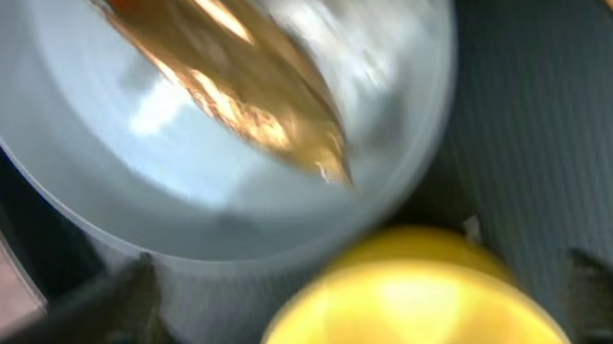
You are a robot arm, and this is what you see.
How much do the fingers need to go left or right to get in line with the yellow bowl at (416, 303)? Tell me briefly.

Maybe 2.5 cm to the right.

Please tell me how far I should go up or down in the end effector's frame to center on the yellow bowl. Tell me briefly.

Approximately 9.9 cm down.

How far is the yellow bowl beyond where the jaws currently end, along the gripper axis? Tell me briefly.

7.9 cm.

